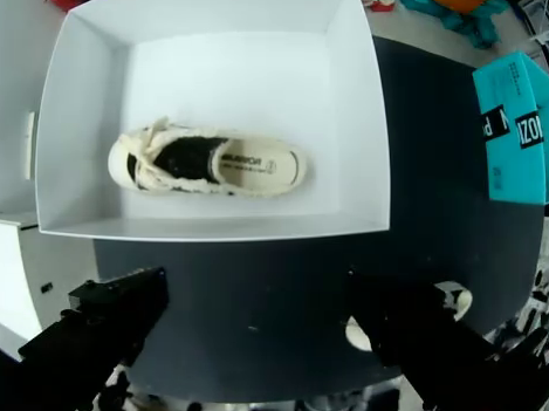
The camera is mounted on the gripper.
Distance from camera to pixel 288,340: does it exceed 70 centimeters?
1) Yes
2) No
Answer:
2)
How far is pixel 329,306 from me, looking through this camera?
1) 36.9 centimeters
2) 72.4 centimeters
Answer:
1)
I need to know: is pixel 233,165 over 18 centimeters from the camera?
1) Yes
2) No
Answer:
1)
Less than 43 centimeters between the lens and pixel 77,161?
1) No
2) Yes
Answer:
2)
Estimate how far from the lens pixel 311,73 is.
1) 33.4 centimeters
2) 16.1 centimeters
3) 143.0 centimeters
4) 69.1 centimeters
Answer:
1)
